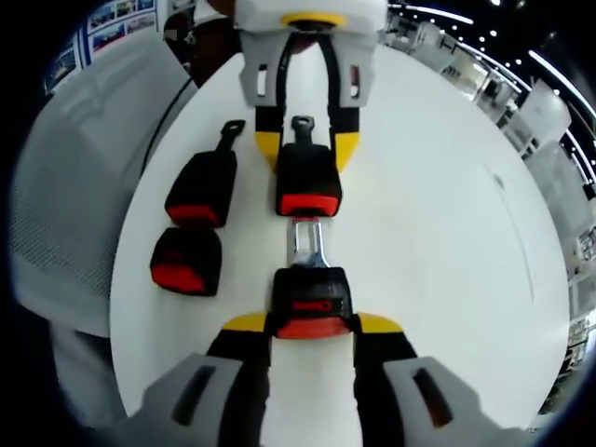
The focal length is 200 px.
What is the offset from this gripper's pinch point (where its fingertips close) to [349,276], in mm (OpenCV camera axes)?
(32, -24, 23)

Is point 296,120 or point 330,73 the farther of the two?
point 296,120

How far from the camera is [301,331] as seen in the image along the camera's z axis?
0.359 ft

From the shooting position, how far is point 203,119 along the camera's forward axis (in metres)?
0.23

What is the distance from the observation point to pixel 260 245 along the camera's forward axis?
15.4cm

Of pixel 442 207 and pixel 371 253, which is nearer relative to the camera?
pixel 371 253

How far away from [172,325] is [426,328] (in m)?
0.21

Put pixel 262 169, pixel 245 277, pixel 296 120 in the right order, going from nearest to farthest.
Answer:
pixel 245 277 < pixel 262 169 < pixel 296 120

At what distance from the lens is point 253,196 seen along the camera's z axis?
173mm

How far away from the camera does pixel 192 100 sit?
0.26 m

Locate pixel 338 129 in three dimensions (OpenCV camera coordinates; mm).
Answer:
(28, -79, 143)

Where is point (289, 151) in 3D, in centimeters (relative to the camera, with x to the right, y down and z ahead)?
(-1.4, -7.0, 16.8)

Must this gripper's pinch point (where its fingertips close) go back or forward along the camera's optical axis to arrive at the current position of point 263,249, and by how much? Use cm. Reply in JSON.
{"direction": "forward", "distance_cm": 2.7}

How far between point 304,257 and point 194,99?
0.35 meters

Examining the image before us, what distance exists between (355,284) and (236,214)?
4.53 inches

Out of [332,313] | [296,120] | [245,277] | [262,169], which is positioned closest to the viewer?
[332,313]

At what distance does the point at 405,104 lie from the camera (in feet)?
1.05

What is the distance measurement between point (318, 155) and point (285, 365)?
17.1 cm

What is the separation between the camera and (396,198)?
190 mm

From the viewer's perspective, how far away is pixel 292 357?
0.386ft

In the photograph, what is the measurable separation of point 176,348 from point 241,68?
0.54 meters

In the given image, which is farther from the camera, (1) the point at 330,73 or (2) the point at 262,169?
(2) the point at 262,169

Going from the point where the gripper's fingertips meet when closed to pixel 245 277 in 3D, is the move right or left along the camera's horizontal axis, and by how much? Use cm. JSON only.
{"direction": "left", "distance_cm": 4.8}

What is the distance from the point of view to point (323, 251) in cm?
15.6

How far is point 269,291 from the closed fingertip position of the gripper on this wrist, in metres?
0.04

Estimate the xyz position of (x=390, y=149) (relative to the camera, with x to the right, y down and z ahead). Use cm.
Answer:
(11.4, -10.4, 22.8)

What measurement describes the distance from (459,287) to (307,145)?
8.31 inches
